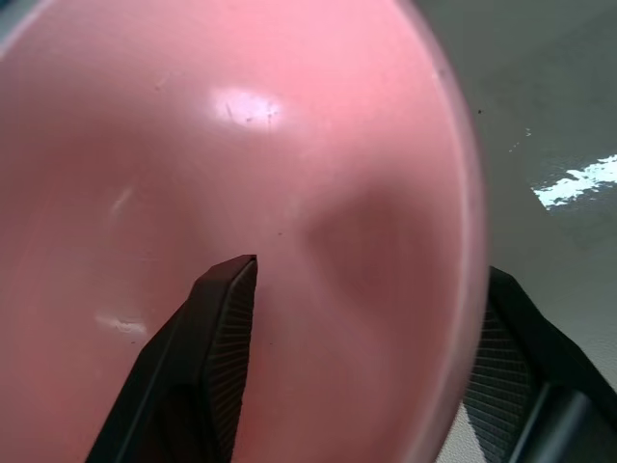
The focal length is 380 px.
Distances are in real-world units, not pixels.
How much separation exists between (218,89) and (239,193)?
0.114 feet

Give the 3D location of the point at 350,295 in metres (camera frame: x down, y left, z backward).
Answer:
(0.017, -0.011, -0.104)

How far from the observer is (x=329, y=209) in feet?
0.378

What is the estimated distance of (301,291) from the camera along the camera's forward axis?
0.382 feet

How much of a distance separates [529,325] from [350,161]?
6.1 cm

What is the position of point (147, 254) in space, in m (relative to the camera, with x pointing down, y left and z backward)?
(0.008, 0.057, -0.134)

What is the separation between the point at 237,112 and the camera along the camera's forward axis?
0.125 m

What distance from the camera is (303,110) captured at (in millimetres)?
115

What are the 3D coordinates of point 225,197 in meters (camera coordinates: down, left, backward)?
(-0.012, 0.029, -0.131)

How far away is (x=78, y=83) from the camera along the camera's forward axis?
123 mm

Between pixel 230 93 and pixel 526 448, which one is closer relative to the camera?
pixel 526 448

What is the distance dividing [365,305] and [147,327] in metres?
0.083

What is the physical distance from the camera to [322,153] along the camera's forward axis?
115 mm

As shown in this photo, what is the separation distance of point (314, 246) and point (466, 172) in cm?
6.3

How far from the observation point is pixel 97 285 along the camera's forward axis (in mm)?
137

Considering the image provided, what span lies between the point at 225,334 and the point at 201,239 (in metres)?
0.067

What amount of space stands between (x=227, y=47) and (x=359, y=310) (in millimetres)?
87

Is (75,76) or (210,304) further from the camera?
(75,76)

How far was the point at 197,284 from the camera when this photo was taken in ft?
0.260

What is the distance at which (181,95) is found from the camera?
4.98 inches

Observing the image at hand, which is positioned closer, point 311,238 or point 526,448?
point 526,448
